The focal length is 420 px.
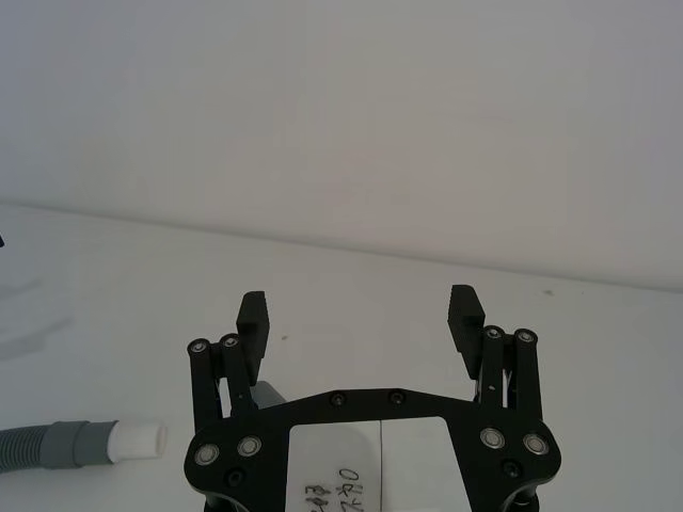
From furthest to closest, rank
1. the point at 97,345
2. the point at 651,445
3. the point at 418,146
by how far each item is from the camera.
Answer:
the point at 418,146, the point at 97,345, the point at 651,445

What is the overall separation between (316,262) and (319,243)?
0.035m

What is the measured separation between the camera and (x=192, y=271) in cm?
43.0

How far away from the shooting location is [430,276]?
0.447m

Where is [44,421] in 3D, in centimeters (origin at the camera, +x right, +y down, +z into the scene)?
(-20.3, 11.3, 28.2)

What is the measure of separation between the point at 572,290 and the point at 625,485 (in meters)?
0.209

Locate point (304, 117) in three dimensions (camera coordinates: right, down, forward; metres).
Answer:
(-0.037, -0.133, 0.402)

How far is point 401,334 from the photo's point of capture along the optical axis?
1.220 feet

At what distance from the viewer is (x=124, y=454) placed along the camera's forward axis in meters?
0.249

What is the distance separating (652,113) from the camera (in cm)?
34.0

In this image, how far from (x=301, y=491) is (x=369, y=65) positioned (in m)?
0.348

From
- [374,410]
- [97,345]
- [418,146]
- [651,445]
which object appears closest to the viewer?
[374,410]

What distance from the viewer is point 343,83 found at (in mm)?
376

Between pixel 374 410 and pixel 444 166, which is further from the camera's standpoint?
pixel 444 166

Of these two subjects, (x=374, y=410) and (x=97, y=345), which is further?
(x=97, y=345)

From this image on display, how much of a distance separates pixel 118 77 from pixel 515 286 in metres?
0.457

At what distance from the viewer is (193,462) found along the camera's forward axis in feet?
0.339

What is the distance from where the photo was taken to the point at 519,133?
1.221 ft

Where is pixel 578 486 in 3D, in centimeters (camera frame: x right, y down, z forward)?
(15.0, 14.7, 26.4)

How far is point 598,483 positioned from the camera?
26.6cm

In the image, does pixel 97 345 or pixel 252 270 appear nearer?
pixel 97 345

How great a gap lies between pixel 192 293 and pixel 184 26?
245 millimetres

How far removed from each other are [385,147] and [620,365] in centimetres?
28.1
